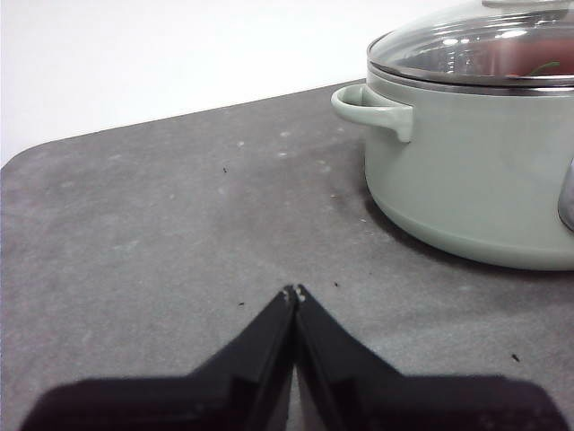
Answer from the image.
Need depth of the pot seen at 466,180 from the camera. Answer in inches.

10.0 in

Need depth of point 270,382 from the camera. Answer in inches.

3.4 in

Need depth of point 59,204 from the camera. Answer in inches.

19.2 in

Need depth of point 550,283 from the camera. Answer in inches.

10.9 in

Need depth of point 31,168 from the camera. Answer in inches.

24.0 in

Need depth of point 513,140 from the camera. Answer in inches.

9.0 in

